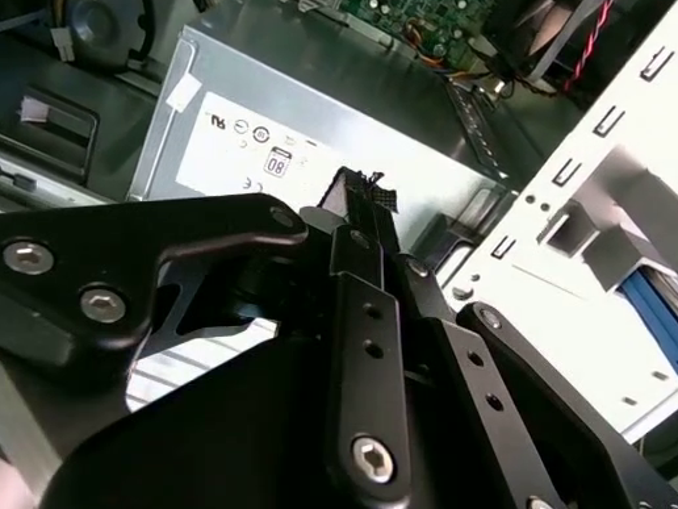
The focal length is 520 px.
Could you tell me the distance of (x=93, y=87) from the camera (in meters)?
0.32

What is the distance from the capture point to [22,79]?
291 millimetres

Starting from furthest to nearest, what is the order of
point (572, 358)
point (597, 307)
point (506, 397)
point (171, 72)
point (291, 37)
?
point (572, 358) → point (597, 307) → point (291, 37) → point (171, 72) → point (506, 397)

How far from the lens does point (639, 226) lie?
353 millimetres

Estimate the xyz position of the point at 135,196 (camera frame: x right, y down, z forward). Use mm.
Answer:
(-86, -25, 218)

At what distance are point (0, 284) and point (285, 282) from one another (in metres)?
0.06

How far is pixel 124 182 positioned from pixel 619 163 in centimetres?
32.3

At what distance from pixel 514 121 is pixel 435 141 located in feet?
0.25

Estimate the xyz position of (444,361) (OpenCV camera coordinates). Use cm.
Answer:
(1.9, 1.9, 9.2)

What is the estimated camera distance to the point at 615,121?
0.583 ft

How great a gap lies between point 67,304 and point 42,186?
0.546ft

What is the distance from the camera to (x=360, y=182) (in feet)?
0.52

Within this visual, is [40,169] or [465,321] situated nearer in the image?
[465,321]

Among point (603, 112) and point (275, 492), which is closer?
point (275, 492)

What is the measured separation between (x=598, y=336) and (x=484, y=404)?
17.08 inches

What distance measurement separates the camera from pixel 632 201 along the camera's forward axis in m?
0.37

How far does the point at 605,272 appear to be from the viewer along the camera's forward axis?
38.6 cm

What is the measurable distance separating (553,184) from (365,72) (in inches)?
4.12

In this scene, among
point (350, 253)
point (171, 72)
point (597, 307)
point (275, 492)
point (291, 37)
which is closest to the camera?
point (275, 492)

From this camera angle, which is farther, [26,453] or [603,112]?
[603,112]

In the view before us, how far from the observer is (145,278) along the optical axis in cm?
7.9

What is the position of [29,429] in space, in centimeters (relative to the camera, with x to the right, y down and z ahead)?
(-3.9, 2.2, 6.5)

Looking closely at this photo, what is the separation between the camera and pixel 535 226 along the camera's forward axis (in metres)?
0.20
